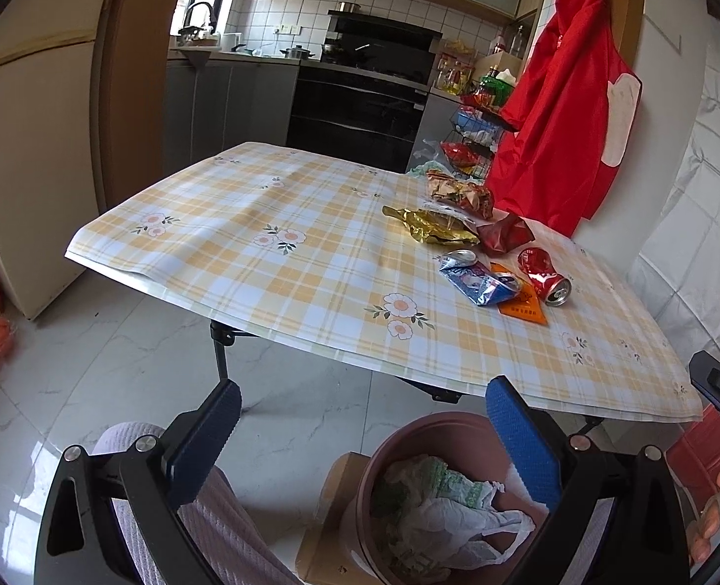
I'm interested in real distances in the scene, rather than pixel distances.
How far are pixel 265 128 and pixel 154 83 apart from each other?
1239 millimetres

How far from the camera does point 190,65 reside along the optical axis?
983 mm

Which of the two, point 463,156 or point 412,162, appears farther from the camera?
point 412,162

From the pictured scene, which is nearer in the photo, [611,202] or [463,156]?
[611,202]

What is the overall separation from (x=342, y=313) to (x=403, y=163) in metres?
1.980

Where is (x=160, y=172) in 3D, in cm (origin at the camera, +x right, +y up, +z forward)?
(-88.7, 53.1, 106.3)

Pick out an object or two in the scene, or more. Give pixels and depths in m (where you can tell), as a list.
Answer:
- pinkish sleeve (215, 532)
- red apron (561, 111): 0.536 m
- cardboard sheet (333, 503): 0.457 m
- table (264, 279): 0.317 m

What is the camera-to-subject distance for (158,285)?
0.273 meters

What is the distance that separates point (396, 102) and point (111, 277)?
201.1 centimetres

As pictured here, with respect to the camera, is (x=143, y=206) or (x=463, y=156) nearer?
(x=143, y=206)

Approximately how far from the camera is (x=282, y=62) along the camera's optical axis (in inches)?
63.41

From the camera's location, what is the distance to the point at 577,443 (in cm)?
6.0

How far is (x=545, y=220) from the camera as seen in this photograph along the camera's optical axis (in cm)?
72.6

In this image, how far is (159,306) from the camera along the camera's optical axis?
83.5cm

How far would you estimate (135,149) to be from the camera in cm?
84.6

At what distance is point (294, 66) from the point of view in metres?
1.626

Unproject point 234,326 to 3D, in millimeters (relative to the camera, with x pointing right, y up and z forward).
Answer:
(-119, -32, 273)

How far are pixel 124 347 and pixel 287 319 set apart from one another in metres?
0.755
